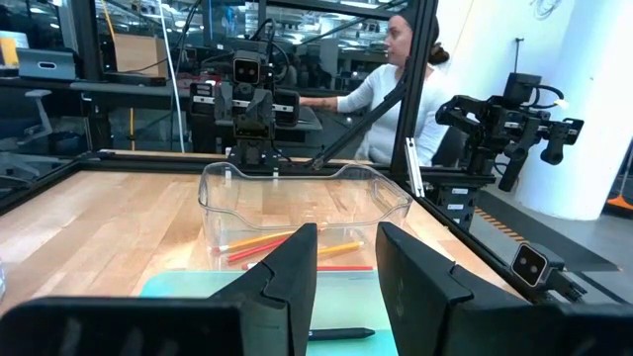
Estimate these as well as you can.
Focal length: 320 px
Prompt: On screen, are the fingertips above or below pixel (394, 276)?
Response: above

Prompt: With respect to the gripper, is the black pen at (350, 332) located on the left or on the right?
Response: right

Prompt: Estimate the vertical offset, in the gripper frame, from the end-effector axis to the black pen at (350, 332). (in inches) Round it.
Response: down by 8 in

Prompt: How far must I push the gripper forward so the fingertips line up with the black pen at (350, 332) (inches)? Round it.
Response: about 6 in

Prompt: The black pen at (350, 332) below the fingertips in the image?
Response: yes

